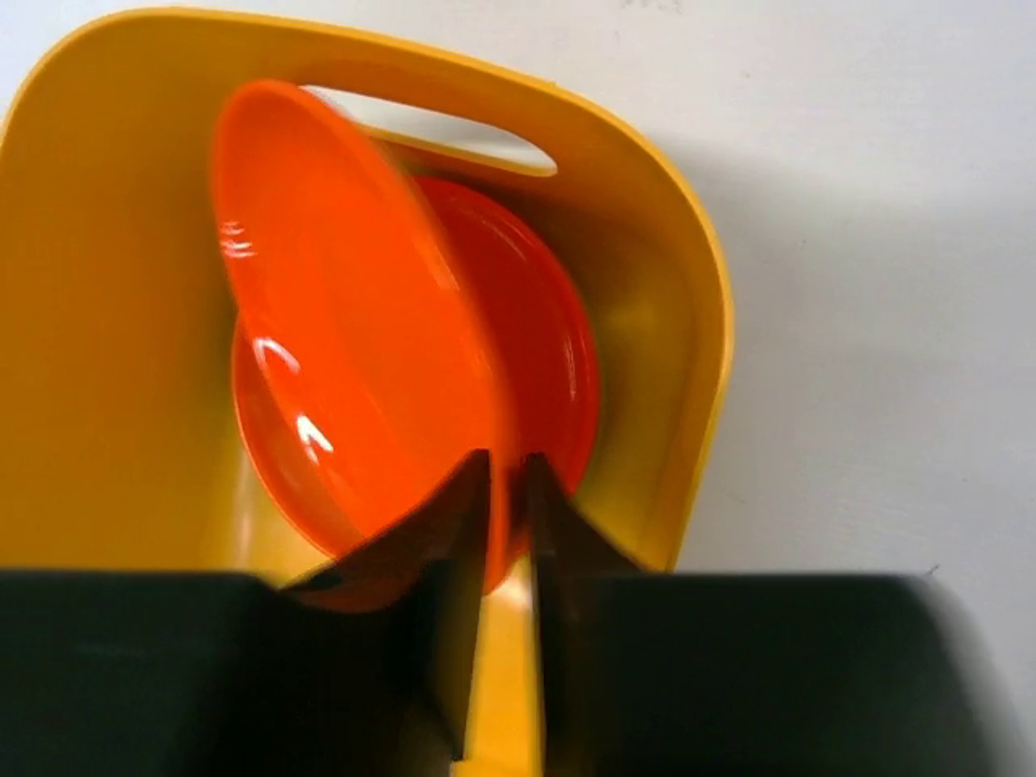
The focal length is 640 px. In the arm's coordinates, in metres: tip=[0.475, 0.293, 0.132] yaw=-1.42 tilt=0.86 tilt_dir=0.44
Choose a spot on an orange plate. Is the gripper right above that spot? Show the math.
Orange plate: at (559, 348)
Where the gripper would land: (571, 433)
Offset right in the picture ≈ -0.004 m
Offset up in the picture ≈ 0.027 m
Picture right, in the arm's axes = (cos(yaw), sin(yaw)) = (cos(-1.42), sin(-1.42)) = (0.150, -0.989)
Picture up, in the arm's axes = (-sin(yaw), cos(yaw)) = (0.989, 0.150)
Move = offset right × picture right + offset up × picture up = -0.004 × (0.150, -0.989) + 0.027 × (0.989, 0.150) = (0.026, 0.008) m
Goal = tip + move = (0.475, 0.293) + (0.026, 0.008) = (0.501, 0.301) m
Length of the move = √(0.026² + 0.008²) = 0.027 m
Lined up (within 0.02 m)? 0.027 ≥ 0.02, so no
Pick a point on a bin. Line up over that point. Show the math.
Bin: at (97, 324)
Where the gripper would land: (571, 433)
Offset right in the picture ≈ -0.152 m
Offset up in the picture ≈ 0.034 m
Picture right, in the arm's axes = (cos(yaw), sin(yaw)) = (cos(-1.42), sin(-1.42)) = (0.150, -0.989)
Picture up, in the arm's axes = (-sin(yaw), cos(yaw)) = (0.989, 0.150)
Move = offset right × picture right + offset up × picture up = -0.152 × (0.150, -0.989) + 0.034 × (0.989, 0.150) = (0.011, 0.155) m
Goal = tip + move = (0.475, 0.293) + (0.011, 0.155) = (0.486, 0.448) m
Length of the move = √(0.011² + 0.155²) = 0.155 m
Already lined up (within 0.02 m)? 0.155 ≥ 0.02, so no
